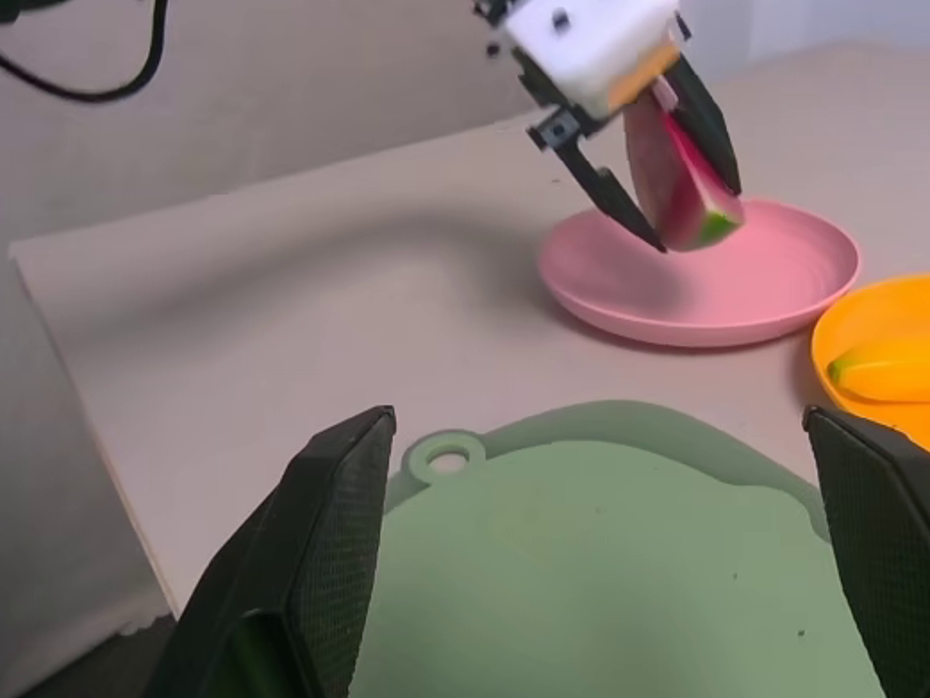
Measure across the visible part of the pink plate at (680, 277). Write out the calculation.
Physical size ≈ 18.9 cm
Edge pixels: (548, 286), (859, 265)
Apparent size = √((859 − 548)² + (286 − 265)²) = 312 px
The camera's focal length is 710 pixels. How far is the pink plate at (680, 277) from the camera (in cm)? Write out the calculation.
Depth = focal length × physical size ÷ apparent size = 710 × 18.9 ÷ 312 = 43.0 cm
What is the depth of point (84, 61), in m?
0.905
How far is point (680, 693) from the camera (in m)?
0.229
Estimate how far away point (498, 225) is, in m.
0.587
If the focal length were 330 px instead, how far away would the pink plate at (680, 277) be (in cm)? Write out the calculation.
Depth = focal length × physical size ÷ apparent size = 330 × 18.9 ÷ 312 = 20.0 cm
